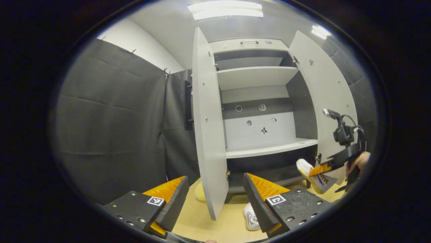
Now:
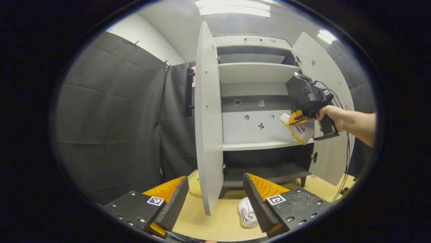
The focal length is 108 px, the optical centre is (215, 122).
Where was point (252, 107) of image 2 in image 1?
[254, 112]
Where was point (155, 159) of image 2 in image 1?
[161, 167]
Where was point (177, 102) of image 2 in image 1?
[179, 110]
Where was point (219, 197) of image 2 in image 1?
[225, 203]
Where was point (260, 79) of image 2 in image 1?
[260, 83]
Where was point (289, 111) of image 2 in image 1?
[291, 113]
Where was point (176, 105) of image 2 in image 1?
[179, 113]
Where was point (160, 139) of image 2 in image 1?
[165, 148]
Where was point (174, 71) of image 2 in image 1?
[174, 79]
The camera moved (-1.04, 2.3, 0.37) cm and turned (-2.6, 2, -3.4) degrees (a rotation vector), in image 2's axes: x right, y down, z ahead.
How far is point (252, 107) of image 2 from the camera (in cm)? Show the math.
Match in image 1: (254, 112)
Lens distortion: small
With the camera's turn undone = (254, 112) rotated by (2.6, -2, 3.4) degrees = (251, 109)
Parallax in y = 109 - 107 = 2 px, too small to triangulate
Depth ≈ 70.4 cm
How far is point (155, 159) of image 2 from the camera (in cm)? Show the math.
Match in image 1: (161, 167)
Lens distortion: too large to triangulate
Depth ≈ 85.3 cm
